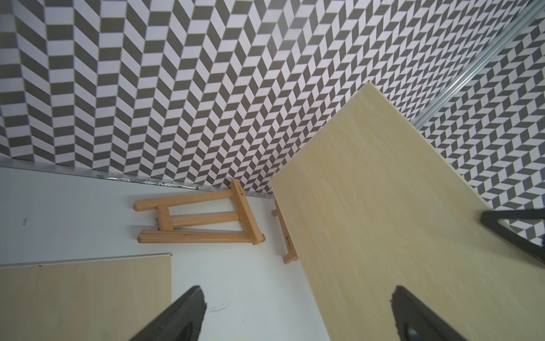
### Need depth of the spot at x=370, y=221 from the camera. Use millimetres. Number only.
322

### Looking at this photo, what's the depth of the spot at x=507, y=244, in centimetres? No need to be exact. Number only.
23

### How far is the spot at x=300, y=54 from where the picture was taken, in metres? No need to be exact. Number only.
0.41

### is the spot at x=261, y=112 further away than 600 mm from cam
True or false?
False

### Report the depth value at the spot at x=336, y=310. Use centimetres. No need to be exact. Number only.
33

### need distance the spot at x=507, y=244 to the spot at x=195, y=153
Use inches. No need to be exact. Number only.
23

